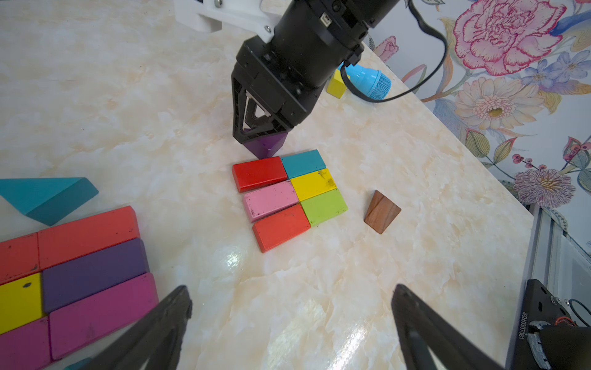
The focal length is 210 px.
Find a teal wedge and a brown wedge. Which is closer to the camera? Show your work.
Teal wedge: at (48, 196), depth ≈ 16.0 cm
Brown wedge: at (382, 211), depth ≈ 27.7 cm
Compare the depths: 16.0 < 27.7
Closer: teal wedge
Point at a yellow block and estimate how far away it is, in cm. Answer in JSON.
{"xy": [336, 85], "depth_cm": 36.9}
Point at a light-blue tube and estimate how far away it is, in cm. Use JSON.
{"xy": [368, 80], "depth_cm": 37.9}
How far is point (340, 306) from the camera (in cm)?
22.4
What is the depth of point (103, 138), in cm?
22.1
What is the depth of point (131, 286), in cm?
16.5
